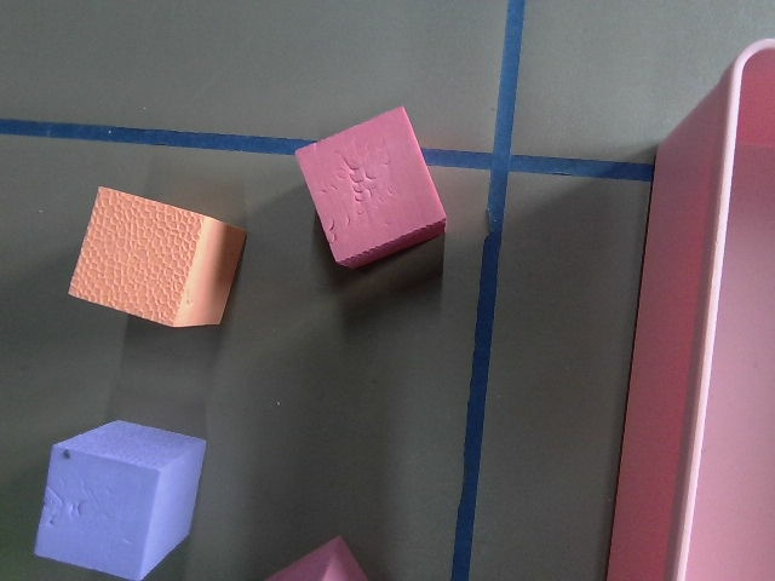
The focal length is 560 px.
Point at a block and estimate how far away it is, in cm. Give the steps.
Pixel: (122, 484)
Endpoints: (46, 485), (191, 512)
Size in the image = √((191 − 46)² + (512 − 485)²) = 147 px
Actual size ≈ 8.1 cm
Distance from the camera = focal length × actual size / size in the image = 560 × 8.1 / 147 = 30.9 cm
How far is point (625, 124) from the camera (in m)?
0.326
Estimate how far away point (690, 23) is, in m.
0.324
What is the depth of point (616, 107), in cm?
32.7
